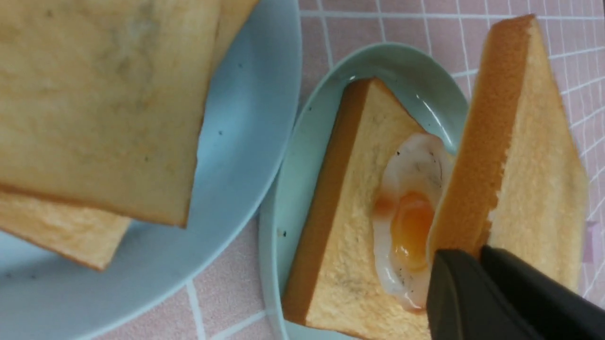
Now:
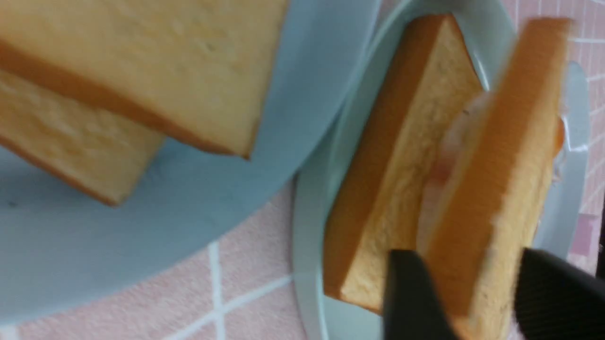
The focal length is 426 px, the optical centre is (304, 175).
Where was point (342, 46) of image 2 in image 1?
[276, 124]
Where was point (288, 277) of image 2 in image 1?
[263, 312]
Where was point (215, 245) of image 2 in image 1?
[194, 292]
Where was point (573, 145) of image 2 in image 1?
hidden
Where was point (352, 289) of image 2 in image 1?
[317, 316]
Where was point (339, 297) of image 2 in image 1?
[305, 324]
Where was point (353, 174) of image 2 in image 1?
[311, 219]
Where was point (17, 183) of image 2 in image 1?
[35, 262]
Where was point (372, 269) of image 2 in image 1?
[335, 297]
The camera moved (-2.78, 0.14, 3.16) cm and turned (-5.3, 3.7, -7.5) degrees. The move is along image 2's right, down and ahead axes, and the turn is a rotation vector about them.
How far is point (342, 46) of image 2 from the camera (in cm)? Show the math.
Match in image 1: (276, 124)
Lens distortion: small
With the camera's turn undone = (276, 124) rotated by (5.3, -3.7, 7.5) degrees = (257, 78)
Parallax in x = 257 - 342 = -85 px
Pixels from centre = 257 - 304 = -47 px
Depth = (focal length * move right - pixels from centre * move ahead) / parallax = (426 * (-2.78) - (-47) * 3.16) / (-85) = (-1184.28 - (-148.52)) / (-85) = -1035.76 / (-85) = 12.2 cm
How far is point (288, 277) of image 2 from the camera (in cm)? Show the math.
Match in image 1: (263, 312)
Lens distortion: small
With the camera's turn undone = (263, 312) rotated by (5.3, -3.7, 7.5) degrees = (222, 263)
Parallax in x = 222 - 288 = -66 px
Pixels from centre = 222 - 304 = -82 px
Depth = (focal length * move right - pixels from centre * move ahead) / parallax = (426 * (-2.78) - (-82) * 3.16) / (-66) = (-1184.28 - (-259.12)) / (-66) = -925.16 / (-66) = 14.0 cm
